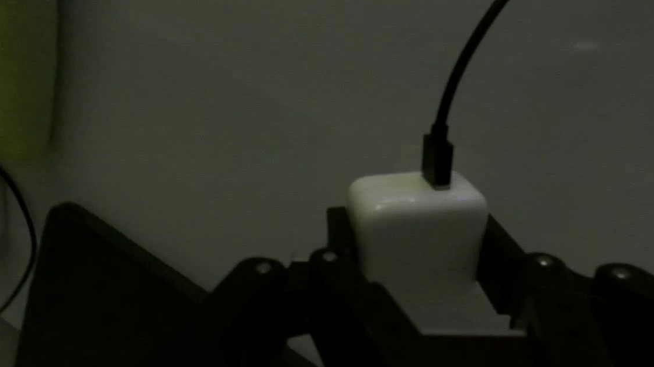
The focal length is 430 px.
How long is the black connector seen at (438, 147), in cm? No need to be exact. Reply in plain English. Along its longest axis, the black connector seen at (438, 147) measures 2 cm.
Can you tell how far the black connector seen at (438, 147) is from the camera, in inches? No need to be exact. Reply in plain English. The estimated depth of the black connector seen at (438, 147) from the camera is 6 in.
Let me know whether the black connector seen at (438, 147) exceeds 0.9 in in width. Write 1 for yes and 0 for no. 0
